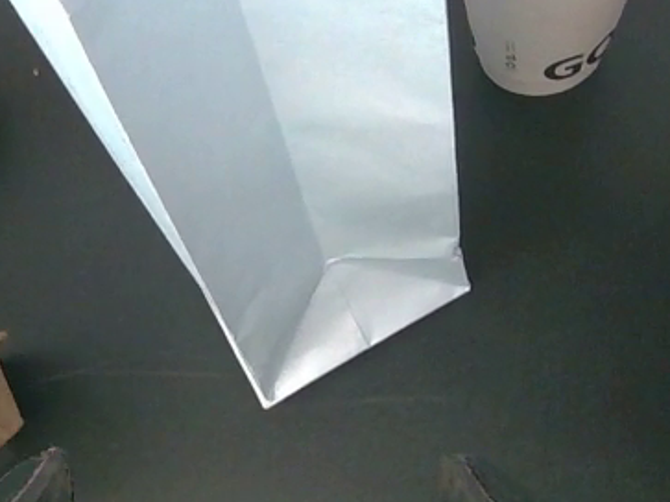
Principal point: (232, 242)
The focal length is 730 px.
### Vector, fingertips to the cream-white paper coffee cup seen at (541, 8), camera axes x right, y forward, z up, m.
(0.125, 0.201, 0.130)

